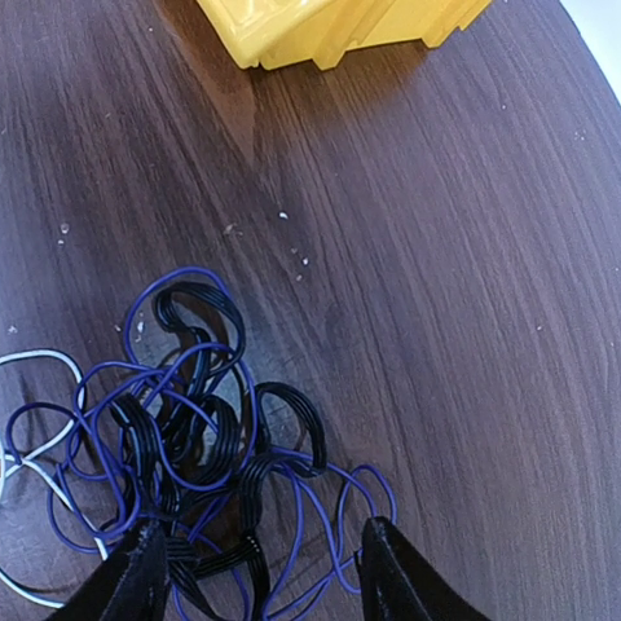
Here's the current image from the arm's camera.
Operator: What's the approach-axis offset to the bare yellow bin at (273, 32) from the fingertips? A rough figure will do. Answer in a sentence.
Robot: The forward offset of the bare yellow bin from the gripper's fingertips along the approach axis is 12cm.
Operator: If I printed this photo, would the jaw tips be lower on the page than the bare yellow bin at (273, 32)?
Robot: Yes.
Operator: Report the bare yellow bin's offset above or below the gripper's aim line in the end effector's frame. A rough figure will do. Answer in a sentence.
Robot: Looking through the wrist camera, the vertical separation between the gripper's forward line and the bare yellow bin is 13cm up.
